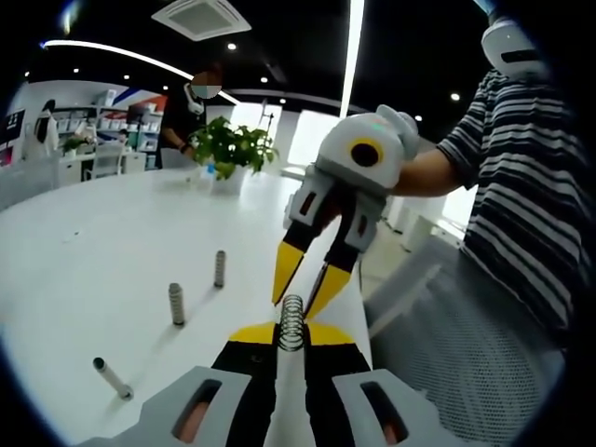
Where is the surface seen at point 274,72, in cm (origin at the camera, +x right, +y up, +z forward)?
(-39.3, 313.2, 296.4)

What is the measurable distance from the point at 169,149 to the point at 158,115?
383.7cm

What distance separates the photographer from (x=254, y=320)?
226 millimetres

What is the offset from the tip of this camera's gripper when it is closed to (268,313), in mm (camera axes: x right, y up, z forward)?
(-37, -51, 129)

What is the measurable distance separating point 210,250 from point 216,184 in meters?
0.490

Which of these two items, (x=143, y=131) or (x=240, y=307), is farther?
(x=143, y=131)

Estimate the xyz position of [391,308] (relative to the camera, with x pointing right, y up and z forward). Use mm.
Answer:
(161, -129, 279)

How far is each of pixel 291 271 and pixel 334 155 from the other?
0.335 feet

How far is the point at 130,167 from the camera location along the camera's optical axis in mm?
2004

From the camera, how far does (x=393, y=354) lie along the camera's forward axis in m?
0.220

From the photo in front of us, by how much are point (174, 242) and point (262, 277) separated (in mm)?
193

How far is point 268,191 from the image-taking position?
1038 millimetres

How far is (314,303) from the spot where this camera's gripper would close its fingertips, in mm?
29

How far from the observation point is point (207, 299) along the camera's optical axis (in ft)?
0.771

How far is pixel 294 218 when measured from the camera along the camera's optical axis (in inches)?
6.45

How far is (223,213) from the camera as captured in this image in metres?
0.553

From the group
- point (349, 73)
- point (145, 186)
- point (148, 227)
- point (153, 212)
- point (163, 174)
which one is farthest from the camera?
point (349, 73)

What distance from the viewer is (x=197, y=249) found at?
343mm

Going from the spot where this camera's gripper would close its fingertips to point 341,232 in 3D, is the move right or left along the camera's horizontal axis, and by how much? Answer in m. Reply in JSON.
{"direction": "right", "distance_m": 0.038}

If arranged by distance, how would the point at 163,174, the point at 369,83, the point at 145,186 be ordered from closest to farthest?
the point at 145,186
the point at 163,174
the point at 369,83

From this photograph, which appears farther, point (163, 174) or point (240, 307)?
point (163, 174)

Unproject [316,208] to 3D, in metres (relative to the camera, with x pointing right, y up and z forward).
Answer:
(0.019, 0.019, 0.170)

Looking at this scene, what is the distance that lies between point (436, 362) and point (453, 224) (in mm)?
4190

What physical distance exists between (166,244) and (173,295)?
0.208m

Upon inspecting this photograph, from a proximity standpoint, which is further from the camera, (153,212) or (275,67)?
(275,67)

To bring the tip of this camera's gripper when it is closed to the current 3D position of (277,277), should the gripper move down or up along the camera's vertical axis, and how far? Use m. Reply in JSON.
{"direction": "up", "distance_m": 0.023}

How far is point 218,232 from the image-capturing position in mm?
433
